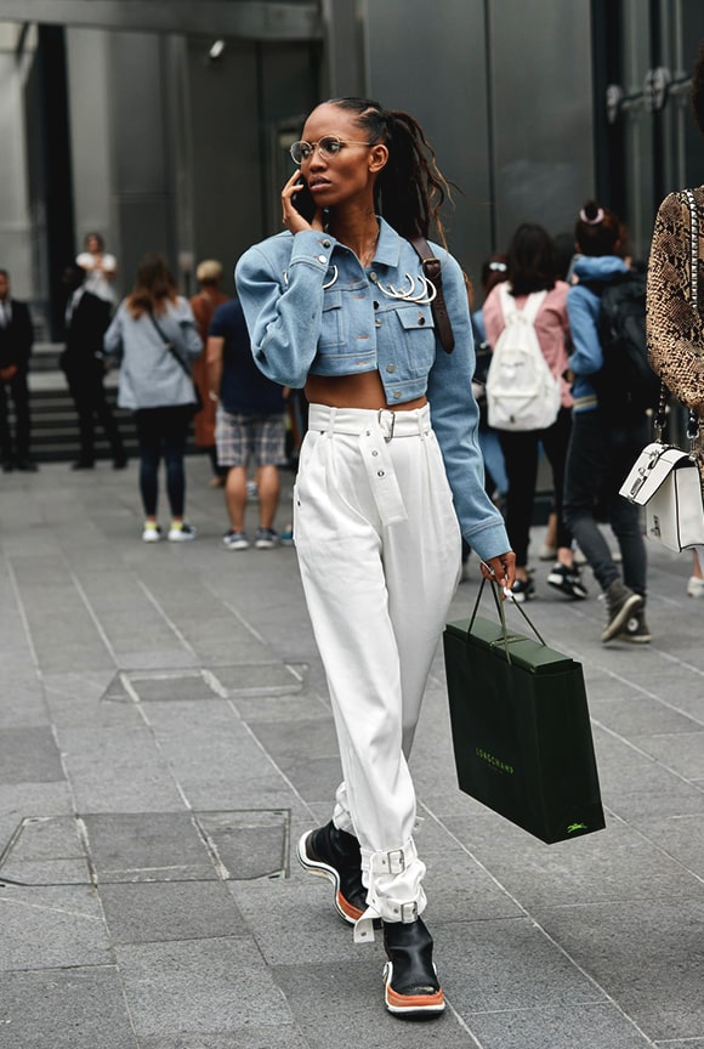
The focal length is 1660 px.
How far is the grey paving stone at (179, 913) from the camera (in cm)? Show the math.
Edge pixels: (105, 917), (236, 905)
Physical size ≈ 33.3 cm
Size in the image = √((236 − 105)² + (917 − 905)²) = 132 px
Depth = focal length × physical size / size in the image = 1660 × 33.3 / 132 = 418.8 cm
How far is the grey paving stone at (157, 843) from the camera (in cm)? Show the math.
Edge pixels: (88, 849), (206, 846)
Physical size ≈ 34.0 cm
Size in the image = √((206 − 88)² + (849 − 846)²) = 118 px
Depth = focal length × physical size / size in the image = 1660 × 34.0 / 118 = 478.3 cm
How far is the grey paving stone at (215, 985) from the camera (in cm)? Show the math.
Edge pixels: (126, 995), (283, 996)
Physical size ≈ 35.0 cm
Size in the image = √((283 − 126)² + (996 − 995)²) = 157 px
Depth = focal length × physical size / size in the image = 1660 × 35.0 / 157 = 370.1 cm
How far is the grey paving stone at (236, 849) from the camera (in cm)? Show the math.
Edge pixels: (194, 823), (290, 823)
Physical size ≈ 27.7 cm
Size in the image = 290 − 194 = 96 px
Depth = focal length × physical size / size in the image = 1660 × 27.7 / 96 = 479.0 cm
